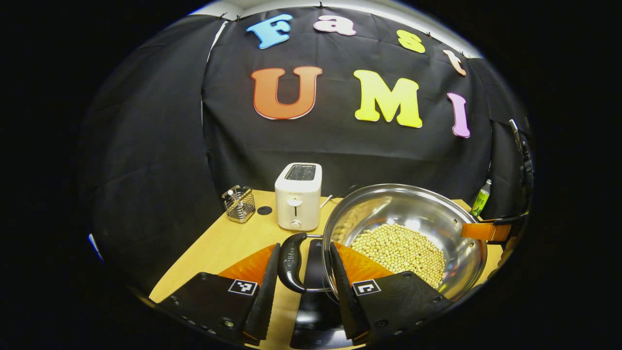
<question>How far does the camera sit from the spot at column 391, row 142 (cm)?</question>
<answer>Looking through the camera, the spot at column 391, row 142 is about 61.9 cm away.</answer>
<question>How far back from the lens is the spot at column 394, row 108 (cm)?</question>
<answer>The spot at column 394, row 108 appears at a camera distance of 56.8 cm.</answer>
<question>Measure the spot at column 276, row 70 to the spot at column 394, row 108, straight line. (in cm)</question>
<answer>distance from the spot at column 276, row 70 to the spot at column 394, row 108 is roughly 56.6 cm</answer>
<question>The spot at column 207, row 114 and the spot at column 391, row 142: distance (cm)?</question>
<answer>The spot at column 207, row 114 and the spot at column 391, row 142 are 87.6 cm apart.</answer>
